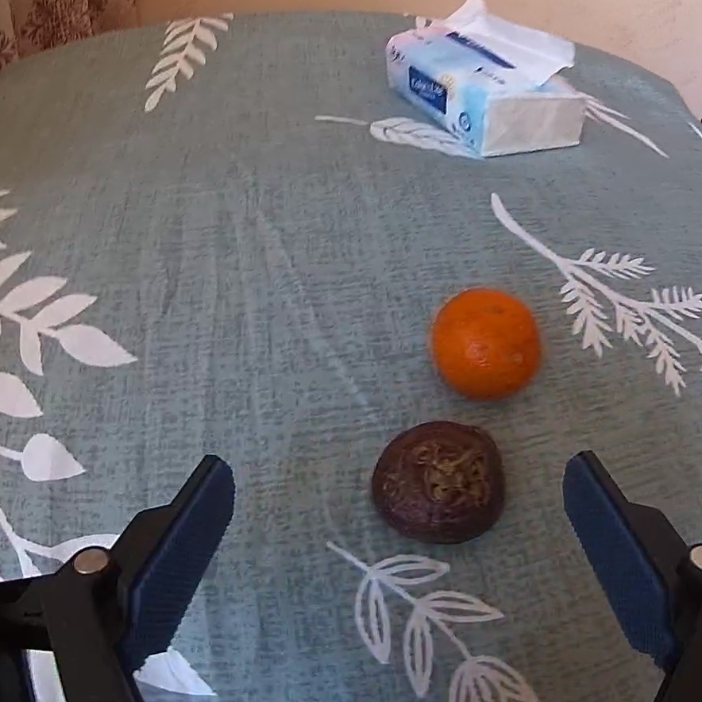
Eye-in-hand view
hey, quick one: if someone slid the orange near column 485, row 344 over to the tissue box near column 484, row 94, would it be getting closer to the camera or farther from it?
1) farther
2) closer
1) farther

Is the 21 millimeters finger gap too small to fit the dark brown round fruit near column 440, row 480?
1) Yes
2) No
1) Yes

In comparison to the dark brown round fruit near column 440, row 480, how is the tissue box near column 484, row 94 placed relative to the camera: closer or farther?
1) closer
2) farther
2) farther

